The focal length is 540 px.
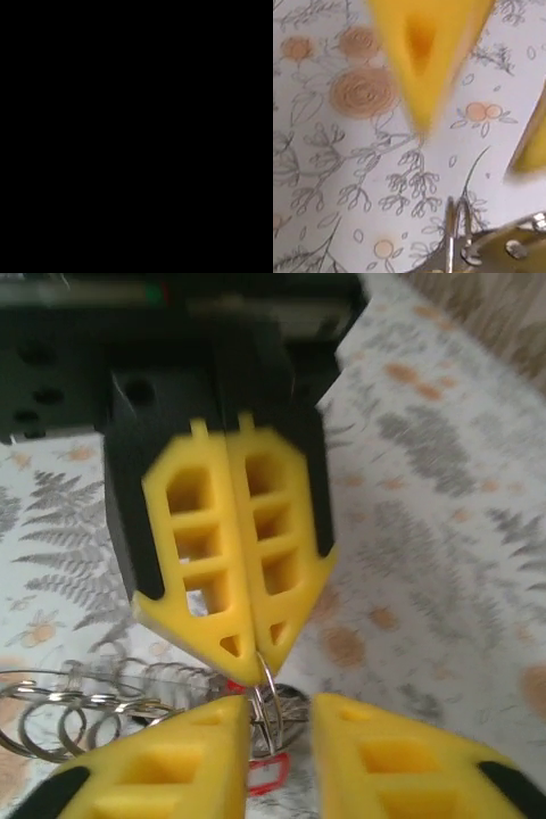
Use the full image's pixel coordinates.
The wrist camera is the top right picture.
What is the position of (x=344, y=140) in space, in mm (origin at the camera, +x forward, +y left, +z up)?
(292, 35, -2)

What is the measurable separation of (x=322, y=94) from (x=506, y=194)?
11.9cm

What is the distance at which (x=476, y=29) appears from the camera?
0.086 meters

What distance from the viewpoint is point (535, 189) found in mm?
272

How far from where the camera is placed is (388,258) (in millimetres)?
253

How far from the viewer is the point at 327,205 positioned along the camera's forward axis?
26.9 centimetres

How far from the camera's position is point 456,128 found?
0.295 metres

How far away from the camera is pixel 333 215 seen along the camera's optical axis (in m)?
0.266

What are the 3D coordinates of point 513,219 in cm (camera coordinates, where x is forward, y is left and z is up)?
(26.2, -5.1, -4.0)

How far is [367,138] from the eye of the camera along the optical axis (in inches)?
11.52

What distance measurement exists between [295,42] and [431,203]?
140mm

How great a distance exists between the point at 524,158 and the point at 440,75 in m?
0.018

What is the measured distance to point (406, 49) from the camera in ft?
0.260

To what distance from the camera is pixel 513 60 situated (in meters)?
0.323

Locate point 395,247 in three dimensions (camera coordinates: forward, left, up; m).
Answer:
(0.256, 0.006, -0.051)

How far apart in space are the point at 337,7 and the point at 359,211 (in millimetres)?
152
